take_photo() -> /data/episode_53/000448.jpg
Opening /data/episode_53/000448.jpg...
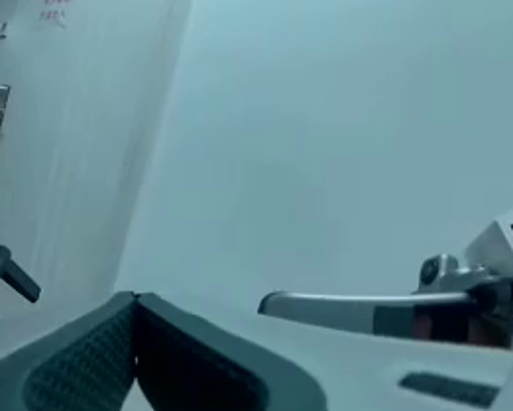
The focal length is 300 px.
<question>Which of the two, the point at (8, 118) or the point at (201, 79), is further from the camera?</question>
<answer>point at (8, 118)</answer>
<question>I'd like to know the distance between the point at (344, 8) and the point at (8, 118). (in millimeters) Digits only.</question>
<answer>1392</answer>
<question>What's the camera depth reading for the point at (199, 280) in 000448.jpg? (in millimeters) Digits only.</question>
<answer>837</answer>
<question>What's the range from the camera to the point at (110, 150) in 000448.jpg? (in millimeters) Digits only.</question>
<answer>878</answer>
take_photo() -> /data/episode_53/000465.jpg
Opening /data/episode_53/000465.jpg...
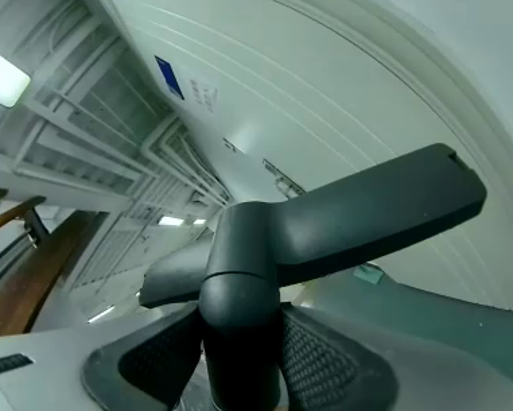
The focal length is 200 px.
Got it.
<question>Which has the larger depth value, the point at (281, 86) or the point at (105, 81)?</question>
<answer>point at (105, 81)</answer>
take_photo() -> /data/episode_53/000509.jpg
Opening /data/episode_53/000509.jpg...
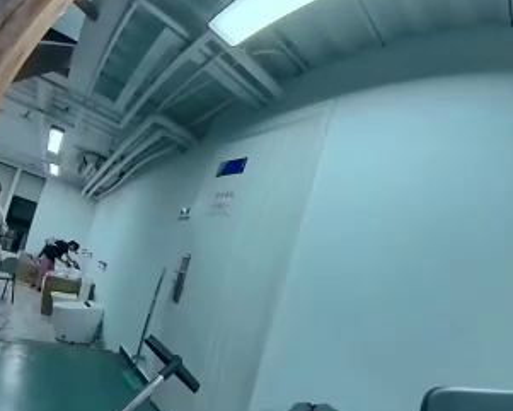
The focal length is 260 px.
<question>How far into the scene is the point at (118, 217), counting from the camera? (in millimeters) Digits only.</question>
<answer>3953</answer>
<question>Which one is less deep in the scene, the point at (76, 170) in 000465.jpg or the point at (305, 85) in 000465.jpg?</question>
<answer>point at (305, 85) in 000465.jpg</answer>
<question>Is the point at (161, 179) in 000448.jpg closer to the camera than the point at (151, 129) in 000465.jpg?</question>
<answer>Yes.</answer>
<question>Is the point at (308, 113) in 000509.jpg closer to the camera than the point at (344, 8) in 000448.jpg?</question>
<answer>No.</answer>
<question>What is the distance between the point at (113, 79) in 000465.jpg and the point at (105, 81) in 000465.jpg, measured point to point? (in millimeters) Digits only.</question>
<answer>79</answer>
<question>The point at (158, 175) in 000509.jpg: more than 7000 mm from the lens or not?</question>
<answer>No.</answer>
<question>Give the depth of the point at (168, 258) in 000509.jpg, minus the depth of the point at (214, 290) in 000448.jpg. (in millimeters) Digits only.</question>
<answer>1352</answer>
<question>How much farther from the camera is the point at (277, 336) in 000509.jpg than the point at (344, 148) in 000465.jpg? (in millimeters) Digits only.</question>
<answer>482</answer>
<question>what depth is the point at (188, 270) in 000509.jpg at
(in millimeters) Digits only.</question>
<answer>1775</answer>
